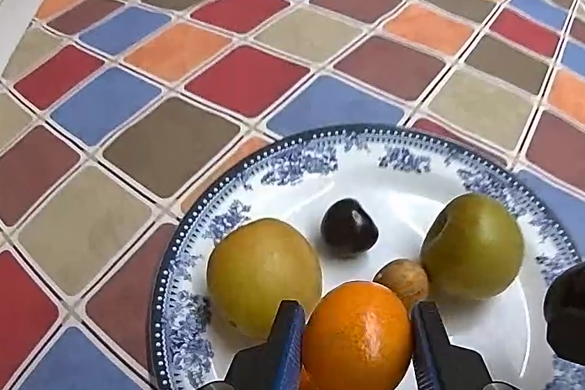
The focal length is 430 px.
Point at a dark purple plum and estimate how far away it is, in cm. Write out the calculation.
Location: (348, 228)
Edge pixels: (330, 206), (363, 253)
Apparent span = √((363 - 330)² + (253 - 206)²) = 57 px
Physical span ≈ 2.7 cm
Depth = focal length · physical span / apparent span = 430 · 2.7 / 57 = 20.4 cm
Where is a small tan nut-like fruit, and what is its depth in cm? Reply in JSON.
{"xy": [404, 279], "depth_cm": 17.9}
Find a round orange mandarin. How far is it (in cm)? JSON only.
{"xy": [359, 338], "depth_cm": 10.3}
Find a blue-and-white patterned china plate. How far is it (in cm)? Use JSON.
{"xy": [293, 157], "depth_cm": 23.3}
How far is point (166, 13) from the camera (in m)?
0.34
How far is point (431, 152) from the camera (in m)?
0.25
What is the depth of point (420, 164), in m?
0.24
